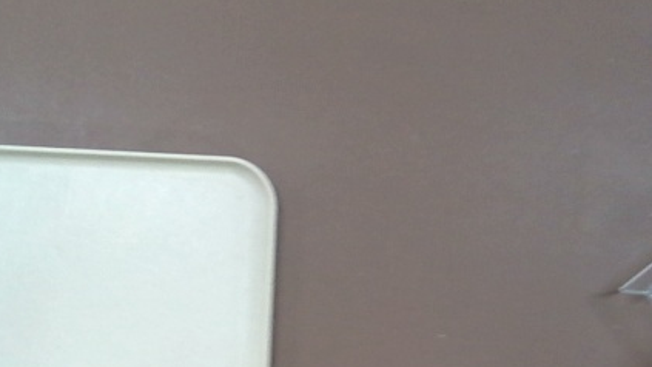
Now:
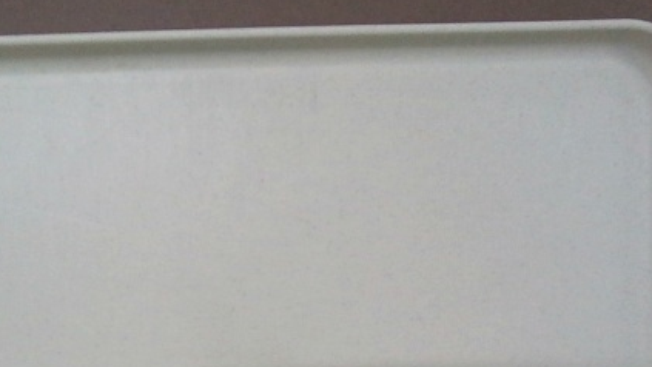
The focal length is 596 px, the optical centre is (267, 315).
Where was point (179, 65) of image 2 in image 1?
out of view
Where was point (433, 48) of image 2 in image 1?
[134, 160]
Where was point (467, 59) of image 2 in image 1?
[153, 167]
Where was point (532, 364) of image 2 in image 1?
[180, 336]
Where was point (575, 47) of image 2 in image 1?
[213, 165]
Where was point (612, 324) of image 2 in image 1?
[226, 318]
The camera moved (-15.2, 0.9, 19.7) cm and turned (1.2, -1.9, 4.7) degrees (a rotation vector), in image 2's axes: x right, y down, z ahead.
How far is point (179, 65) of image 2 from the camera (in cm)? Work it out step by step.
In image 1: out of view, so can't triangulate
Depth ≈ 22.4 cm
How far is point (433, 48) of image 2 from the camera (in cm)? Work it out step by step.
In image 1: (134, 160)
Lens distortion: small
Without the rotation = (134, 160) rotated by (-1.2, 1.9, -4.7) degrees = (144, 185)
Shift in x = 144 - 433 = -289 px
Pixels from centre = 144 - 267 = -123 px
Depth = (focal length * move right - pixels from centre * move ahead) / shift = (596 * (-15.2) - (-123) * 19.7) / (-289) = (-9059.2 - (-2423.1)) / (-289) = -6636.1 / (-289) = 23.0 cm
